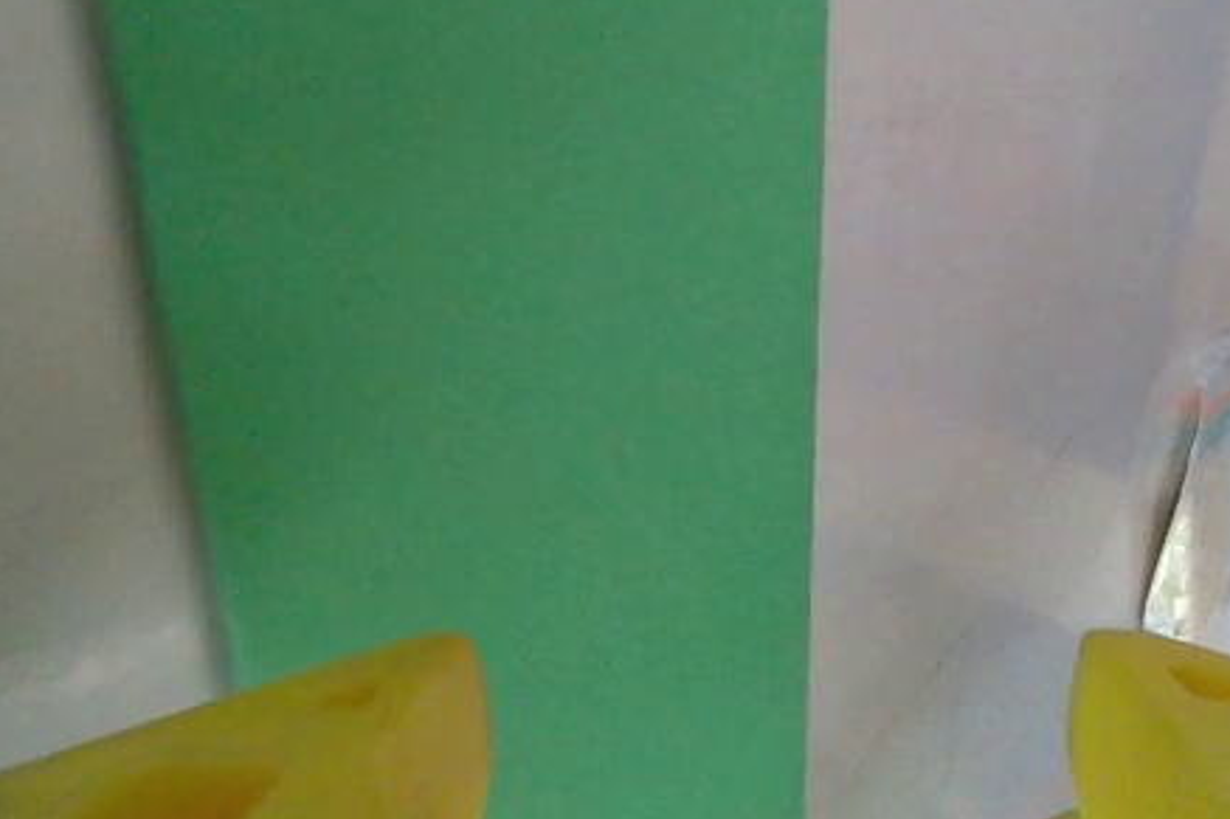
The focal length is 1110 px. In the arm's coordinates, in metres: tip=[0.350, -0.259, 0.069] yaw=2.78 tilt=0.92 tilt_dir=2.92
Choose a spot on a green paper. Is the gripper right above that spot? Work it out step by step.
Green paper: at (479, 195)
Going straight down, the gripper lands at: (418, 505)
Offset right in the picture ≈ 0.012 m
Offset up in the picture ≈ 0.033 m
Picture right, in the arm's axes = (cos(yaw), sin(yaw)) = (cos(2.78), sin(2.78)) = (-0.935, 0.354)
Picture up, in the arm's axes = (-sin(yaw), cos(yaw)) = (-0.354, -0.935)
Move = offset right × picture right + offset up × picture up = 0.012 × (-0.935, 0.354) + 0.033 × (-0.354, -0.935) = (-0.023, -0.027) m
Target = tip + move = (0.350, -0.259) + (-0.023, -0.027) = (0.327, -0.286) m
Length of the move = √((-0.023)² + (-0.027)²) = 0.035 m
Lined up (within 0.02 m)? 0.035 ≥ 0.02, so no
